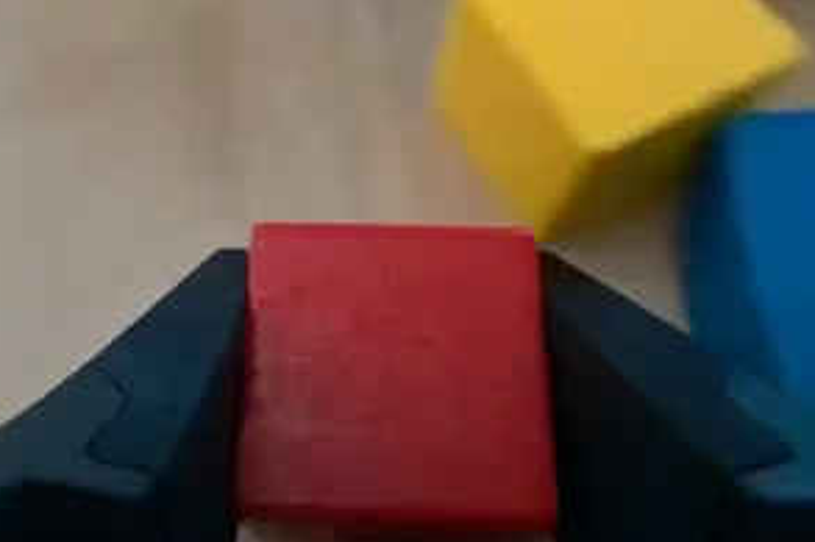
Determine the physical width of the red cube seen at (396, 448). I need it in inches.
1.1
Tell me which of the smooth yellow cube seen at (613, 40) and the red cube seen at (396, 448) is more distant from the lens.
smooth yellow cube
